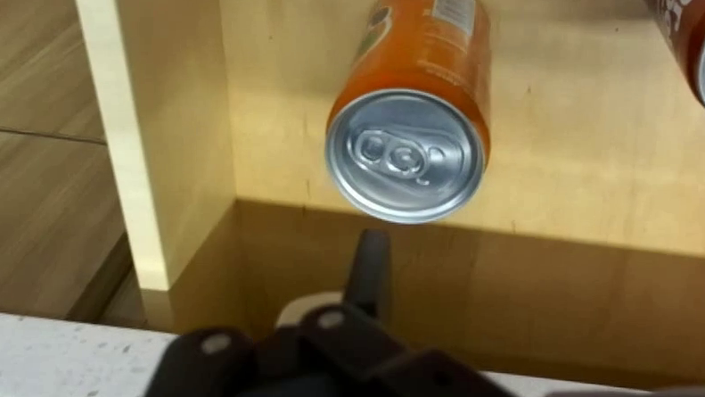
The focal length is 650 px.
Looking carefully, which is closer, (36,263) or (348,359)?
(348,359)

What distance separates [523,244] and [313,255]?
12.3cm

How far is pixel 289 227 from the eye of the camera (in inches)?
15.09

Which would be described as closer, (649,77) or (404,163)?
(404,163)

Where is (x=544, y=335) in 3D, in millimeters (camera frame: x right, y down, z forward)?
(119, 86, 397)

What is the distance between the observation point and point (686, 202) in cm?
32.5

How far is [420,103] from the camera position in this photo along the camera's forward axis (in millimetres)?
203

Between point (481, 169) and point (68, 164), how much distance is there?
28.0 centimetres

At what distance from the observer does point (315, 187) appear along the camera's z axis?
0.36 m

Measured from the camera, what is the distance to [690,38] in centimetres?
18.4

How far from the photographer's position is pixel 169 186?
0.30 metres

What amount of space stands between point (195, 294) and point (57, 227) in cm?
8.4

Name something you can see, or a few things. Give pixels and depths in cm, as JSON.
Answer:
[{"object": "orange can", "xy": [438, 51], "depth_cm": 22.0}]

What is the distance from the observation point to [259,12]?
1.029ft

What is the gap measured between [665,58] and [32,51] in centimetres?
44.0

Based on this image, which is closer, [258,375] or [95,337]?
[258,375]

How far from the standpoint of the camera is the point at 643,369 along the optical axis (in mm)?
396

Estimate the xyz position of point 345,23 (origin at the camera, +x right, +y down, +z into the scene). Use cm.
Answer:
(-0.3, -8.2, 30.8)
